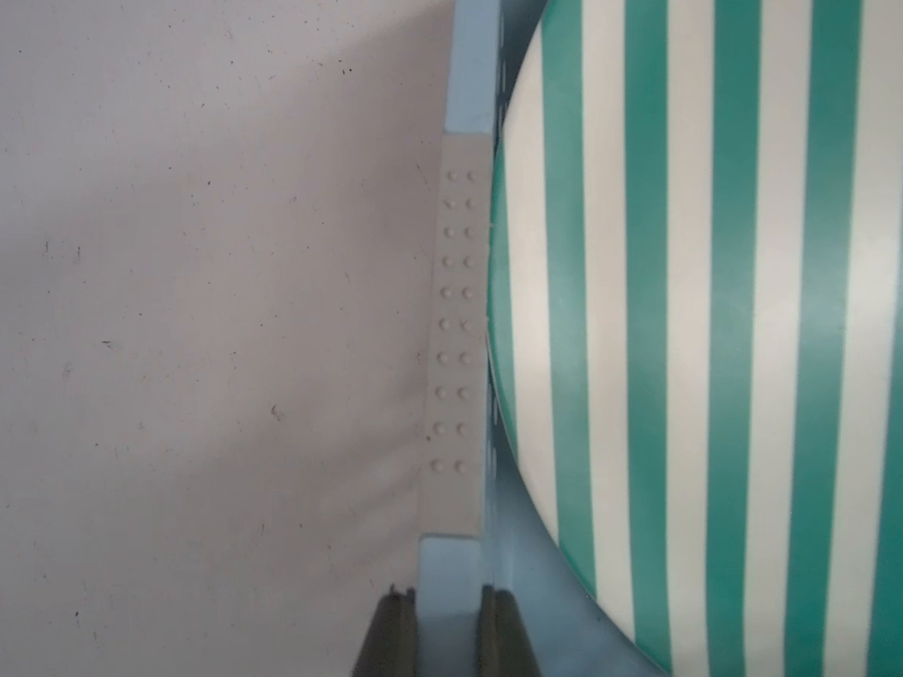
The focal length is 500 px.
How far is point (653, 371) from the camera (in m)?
0.12
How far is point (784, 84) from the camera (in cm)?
10.9
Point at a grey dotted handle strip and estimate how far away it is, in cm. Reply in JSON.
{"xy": [455, 416], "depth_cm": 10.7}
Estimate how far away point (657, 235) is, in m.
0.12
